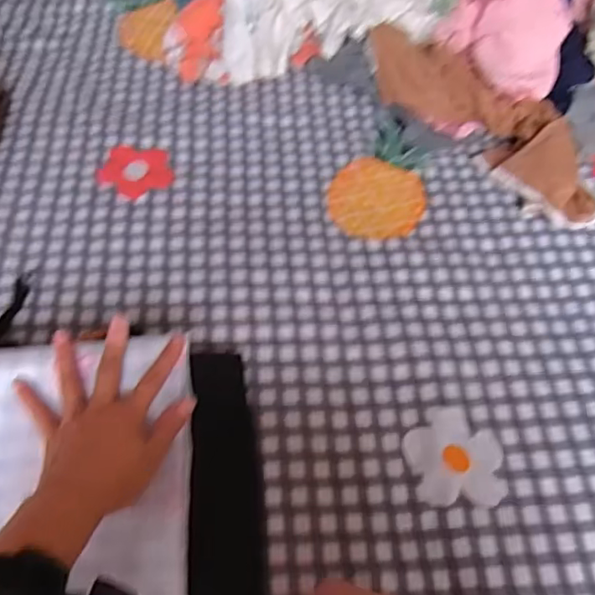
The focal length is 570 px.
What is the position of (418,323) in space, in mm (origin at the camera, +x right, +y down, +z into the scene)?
(127, 28, 597)

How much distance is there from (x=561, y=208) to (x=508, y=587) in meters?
0.430

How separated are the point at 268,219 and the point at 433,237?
19.6 centimetres

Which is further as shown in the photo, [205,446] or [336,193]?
[336,193]

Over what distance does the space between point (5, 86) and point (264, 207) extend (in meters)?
0.417

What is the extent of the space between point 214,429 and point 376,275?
242 mm

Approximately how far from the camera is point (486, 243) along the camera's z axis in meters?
0.668

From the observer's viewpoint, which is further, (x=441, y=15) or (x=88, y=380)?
(x=441, y=15)

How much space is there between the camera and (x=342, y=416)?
550 mm

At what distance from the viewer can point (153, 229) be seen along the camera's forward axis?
0.669 metres

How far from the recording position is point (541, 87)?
0.732 m

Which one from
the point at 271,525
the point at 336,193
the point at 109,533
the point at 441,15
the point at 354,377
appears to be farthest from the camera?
the point at 441,15

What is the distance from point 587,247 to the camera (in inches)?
26.33

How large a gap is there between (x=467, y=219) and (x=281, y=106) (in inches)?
11.81

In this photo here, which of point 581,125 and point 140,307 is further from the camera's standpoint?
point 581,125

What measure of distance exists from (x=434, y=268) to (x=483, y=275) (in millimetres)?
56

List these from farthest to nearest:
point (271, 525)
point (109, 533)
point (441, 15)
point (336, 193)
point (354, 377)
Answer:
point (441, 15) > point (336, 193) > point (354, 377) > point (271, 525) > point (109, 533)

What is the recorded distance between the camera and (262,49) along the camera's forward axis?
781mm

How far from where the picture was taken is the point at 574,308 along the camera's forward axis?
0.618 m

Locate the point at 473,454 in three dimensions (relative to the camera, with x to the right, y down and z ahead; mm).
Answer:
(163, 145, 526)

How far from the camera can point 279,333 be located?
1.955 feet

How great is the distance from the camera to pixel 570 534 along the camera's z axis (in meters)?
0.487

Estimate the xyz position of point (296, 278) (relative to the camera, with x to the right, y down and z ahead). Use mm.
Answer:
(-1, -21, 631)
